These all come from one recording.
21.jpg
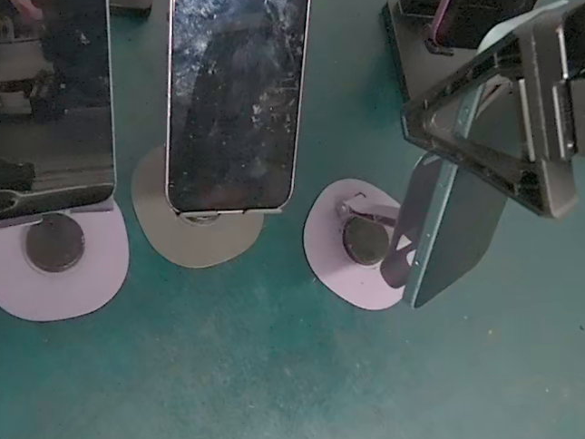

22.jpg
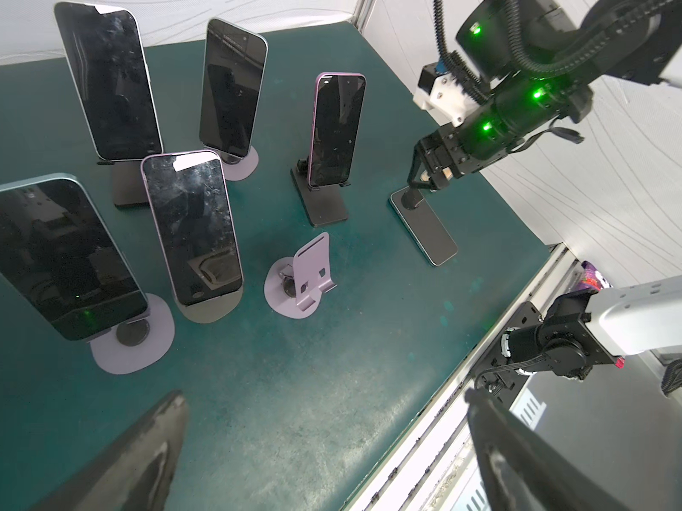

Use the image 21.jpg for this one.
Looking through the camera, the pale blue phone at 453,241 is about 31.7 cm away.
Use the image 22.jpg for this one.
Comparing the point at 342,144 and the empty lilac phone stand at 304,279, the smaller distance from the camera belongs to the empty lilac phone stand at 304,279.
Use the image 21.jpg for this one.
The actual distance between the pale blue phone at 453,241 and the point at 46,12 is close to 21.4 cm.
